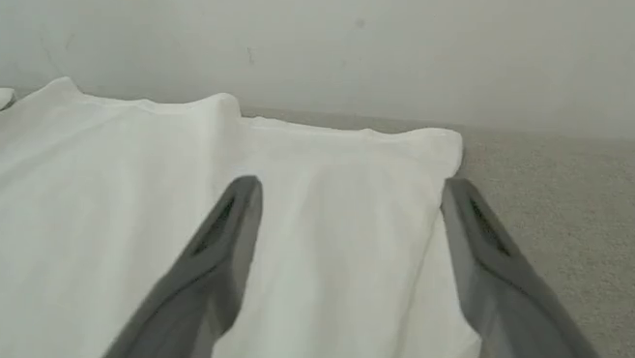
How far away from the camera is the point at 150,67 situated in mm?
568

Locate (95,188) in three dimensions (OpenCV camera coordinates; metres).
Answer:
(-0.134, 0.005, 0.300)

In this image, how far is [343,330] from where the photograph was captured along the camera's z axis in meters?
0.211

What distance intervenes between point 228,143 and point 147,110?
112mm

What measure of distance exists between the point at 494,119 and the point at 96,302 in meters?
0.424

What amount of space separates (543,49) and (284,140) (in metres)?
0.287

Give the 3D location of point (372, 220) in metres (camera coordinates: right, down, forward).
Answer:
(0.030, 0.022, 0.267)

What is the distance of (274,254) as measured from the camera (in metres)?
0.245

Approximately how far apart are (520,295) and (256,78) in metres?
0.498

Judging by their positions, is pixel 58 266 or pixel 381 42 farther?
pixel 381 42

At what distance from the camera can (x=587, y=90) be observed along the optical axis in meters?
0.465

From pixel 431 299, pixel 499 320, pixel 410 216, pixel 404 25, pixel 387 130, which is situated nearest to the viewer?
pixel 499 320

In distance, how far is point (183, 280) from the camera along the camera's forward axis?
0.274 ft

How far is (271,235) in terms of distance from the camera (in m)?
0.257

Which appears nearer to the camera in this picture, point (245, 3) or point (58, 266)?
point (58, 266)

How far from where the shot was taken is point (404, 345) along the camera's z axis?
0.689 feet

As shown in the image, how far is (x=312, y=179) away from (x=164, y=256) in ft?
0.309

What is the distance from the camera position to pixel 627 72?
444 millimetres

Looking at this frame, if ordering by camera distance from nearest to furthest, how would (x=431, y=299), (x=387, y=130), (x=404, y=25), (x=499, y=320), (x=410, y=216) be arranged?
(x=499, y=320) → (x=431, y=299) → (x=410, y=216) → (x=387, y=130) → (x=404, y=25)

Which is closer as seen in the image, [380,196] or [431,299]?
[431,299]

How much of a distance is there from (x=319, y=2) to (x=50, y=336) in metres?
0.371

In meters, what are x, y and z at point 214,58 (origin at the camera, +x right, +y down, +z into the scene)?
(-0.118, -0.138, 0.541)

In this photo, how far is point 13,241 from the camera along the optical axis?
0.264 m
